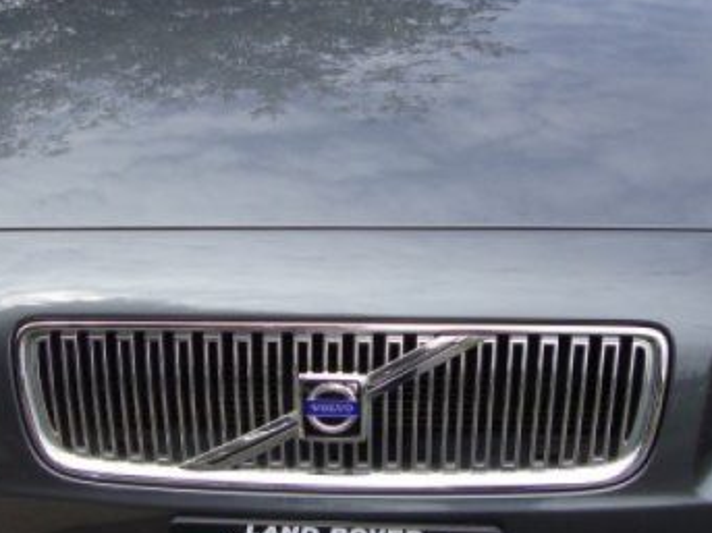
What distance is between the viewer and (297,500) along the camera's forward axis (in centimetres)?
161

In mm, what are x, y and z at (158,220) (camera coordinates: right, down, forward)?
(-229, -53, 1691)

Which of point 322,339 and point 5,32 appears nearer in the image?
point 322,339

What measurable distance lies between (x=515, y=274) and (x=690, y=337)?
0.20 meters

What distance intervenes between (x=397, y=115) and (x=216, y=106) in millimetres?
237

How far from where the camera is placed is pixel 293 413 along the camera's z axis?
1626 mm

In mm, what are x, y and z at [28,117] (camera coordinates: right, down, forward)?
(-428, -195, 1895)

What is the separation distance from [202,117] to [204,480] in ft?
1.59

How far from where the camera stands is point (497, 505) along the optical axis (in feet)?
5.25

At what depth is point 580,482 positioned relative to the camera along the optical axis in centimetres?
161

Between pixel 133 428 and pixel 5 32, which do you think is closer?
pixel 133 428

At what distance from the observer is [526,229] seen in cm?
165

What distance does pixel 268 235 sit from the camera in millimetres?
1661

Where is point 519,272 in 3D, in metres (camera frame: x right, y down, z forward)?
(0.18, 0.01, 1.61)

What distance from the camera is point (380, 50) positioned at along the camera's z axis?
1.98m

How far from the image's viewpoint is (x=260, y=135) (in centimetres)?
181

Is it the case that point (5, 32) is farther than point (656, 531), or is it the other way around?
point (5, 32)

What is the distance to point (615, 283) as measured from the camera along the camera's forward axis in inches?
63.0

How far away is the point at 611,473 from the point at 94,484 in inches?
22.8

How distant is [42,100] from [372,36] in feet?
1.50

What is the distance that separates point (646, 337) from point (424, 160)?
346 millimetres
